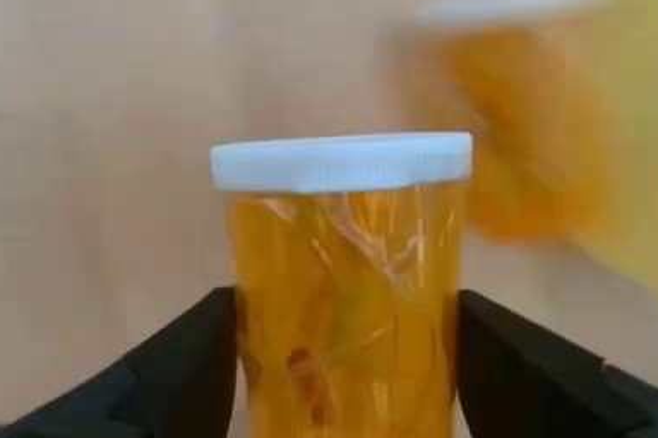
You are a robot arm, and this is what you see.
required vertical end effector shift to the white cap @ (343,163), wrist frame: 0.03 meters up
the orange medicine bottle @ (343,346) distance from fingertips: 0.02 meters
